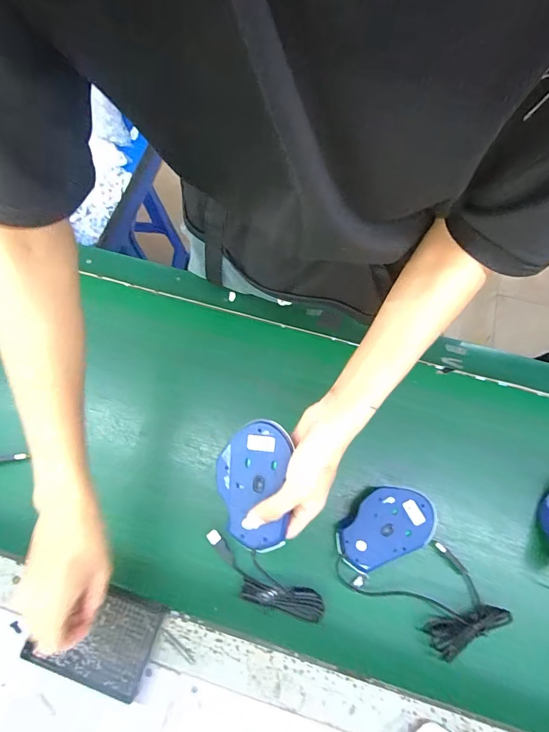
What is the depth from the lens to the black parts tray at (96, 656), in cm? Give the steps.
Opposite edges: (26, 641), (139, 685)
Real span across the line of sight ≈ 13.9 cm
Span in pixels = √((139 − 26)² + (685 − 641)²) = 121 px
Focal length ≈ 380 px
Distance from the camera = focal length × real span ÷ span in pixels = 380 × 13.9 ÷ 121 = 43.7 cm
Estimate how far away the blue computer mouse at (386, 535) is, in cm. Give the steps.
Opposite edges: (337, 549), (432, 504)
Real span across the line of sight ≈ 13.0 cm
Span in pixels = √((432 − 337)² + (549 − 504)²) = 105 px
Distance from the camera = focal length × real span ÷ span in pixels = 380 × 13.0 ÷ 105 = 47.0 cm
